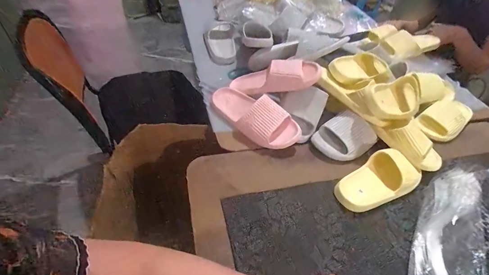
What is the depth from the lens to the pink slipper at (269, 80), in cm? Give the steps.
Edges: (230, 83), (321, 72)
Real size across the line of sight ≈ 25.0 cm
Apparent size = √((321 − 230)² + (83 − 72)²) = 92 px
Focal length ≈ 260 px
Depth = focal length × real size ÷ apparent size = 260 × 25.0 ÷ 92 = 70.7 cm
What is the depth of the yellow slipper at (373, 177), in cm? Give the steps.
Edges: (345, 208), (407, 159)
Real size across the line of sight ≈ 18.0 cm
Apparent size = √((407 − 345)² + (208 − 159)²) = 79 px
Depth = focal length × real size ÷ apparent size = 260 × 18.0 ÷ 79 = 59.2 cm
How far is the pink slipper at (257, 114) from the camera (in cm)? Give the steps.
Edges: (222, 87), (292, 145)
Real size across the line of sight ≈ 23.1 cm
Apparent size = √((292 − 222)² + (145 − 87)²) = 91 px
Depth = focal length × real size ÷ apparent size = 260 × 23.1 ÷ 91 = 66.0 cm
